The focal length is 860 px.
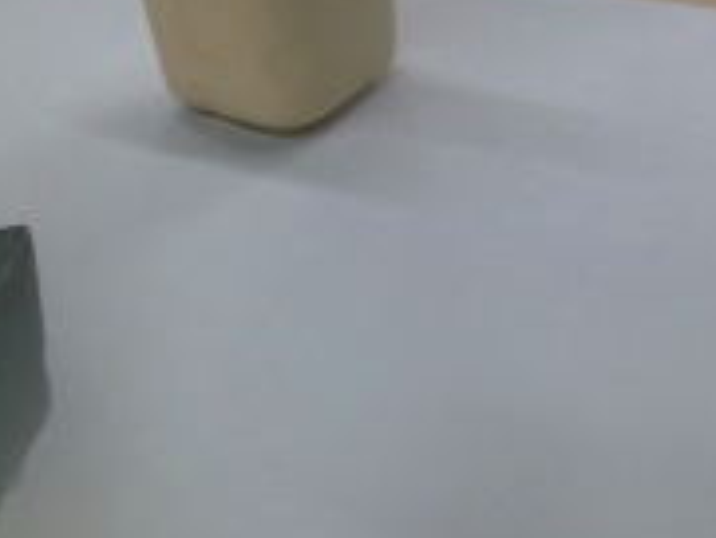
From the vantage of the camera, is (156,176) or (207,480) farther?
(156,176)

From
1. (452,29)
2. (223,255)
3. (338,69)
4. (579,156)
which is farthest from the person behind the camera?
(452,29)

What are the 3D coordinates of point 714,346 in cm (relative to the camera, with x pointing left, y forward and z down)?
(-9.5, 23.0, 2.0)

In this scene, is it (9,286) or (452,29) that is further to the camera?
(452,29)

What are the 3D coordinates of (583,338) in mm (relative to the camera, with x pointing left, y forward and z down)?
(-62, 237, 19)

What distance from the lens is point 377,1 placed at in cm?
33.7

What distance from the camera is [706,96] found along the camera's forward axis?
12.99 inches

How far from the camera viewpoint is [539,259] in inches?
10.43

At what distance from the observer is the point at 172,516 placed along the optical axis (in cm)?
20.7

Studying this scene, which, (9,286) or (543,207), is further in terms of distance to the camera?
(543,207)

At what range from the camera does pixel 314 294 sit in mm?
263

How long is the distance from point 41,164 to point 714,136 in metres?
0.258

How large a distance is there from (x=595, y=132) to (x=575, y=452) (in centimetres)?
15.0

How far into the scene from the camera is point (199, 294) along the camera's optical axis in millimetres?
269

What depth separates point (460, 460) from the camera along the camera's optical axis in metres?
0.210

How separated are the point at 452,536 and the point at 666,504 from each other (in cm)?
4.8

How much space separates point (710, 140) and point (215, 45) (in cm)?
18.5

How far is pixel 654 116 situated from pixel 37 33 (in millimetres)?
319

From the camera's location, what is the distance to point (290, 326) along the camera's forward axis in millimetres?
254

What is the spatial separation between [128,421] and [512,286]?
11.5 centimetres

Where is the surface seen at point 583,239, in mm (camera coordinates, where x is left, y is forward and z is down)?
(-71, 270, -10)

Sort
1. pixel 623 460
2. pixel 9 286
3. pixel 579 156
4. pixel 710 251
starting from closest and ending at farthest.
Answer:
pixel 9 286, pixel 623 460, pixel 710 251, pixel 579 156

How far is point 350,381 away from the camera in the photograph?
0.767 feet
